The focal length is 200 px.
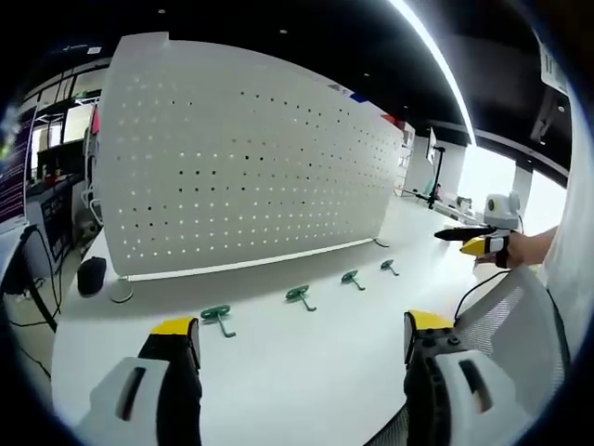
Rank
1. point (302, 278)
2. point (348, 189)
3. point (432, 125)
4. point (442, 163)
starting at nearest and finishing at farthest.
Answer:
point (302, 278) → point (348, 189) → point (432, 125) → point (442, 163)

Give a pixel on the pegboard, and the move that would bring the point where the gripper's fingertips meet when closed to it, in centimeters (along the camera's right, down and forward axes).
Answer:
(247, 153), offset (-8.1, -16.7, 16.6)

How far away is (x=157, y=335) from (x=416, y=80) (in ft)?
13.178

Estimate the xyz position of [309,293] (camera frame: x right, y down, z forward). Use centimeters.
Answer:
(1.6, 11.6, 33.1)

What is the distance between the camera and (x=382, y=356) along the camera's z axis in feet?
0.698

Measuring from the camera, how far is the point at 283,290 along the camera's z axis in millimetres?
328

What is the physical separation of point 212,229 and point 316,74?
11.540 ft

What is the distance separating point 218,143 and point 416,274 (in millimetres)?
529

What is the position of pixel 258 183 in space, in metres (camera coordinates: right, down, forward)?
(-0.070, -0.073, 0.322)

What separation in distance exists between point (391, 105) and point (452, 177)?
244.4cm

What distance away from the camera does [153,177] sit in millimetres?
218

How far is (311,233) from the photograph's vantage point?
44.2 centimetres

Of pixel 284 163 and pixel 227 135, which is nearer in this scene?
pixel 227 135

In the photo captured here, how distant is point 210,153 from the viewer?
0.256 meters

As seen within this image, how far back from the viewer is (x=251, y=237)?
1.166 feet

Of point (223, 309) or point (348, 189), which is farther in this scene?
point (348, 189)

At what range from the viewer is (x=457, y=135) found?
11.511 ft

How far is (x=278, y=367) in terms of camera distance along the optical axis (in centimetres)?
18.7
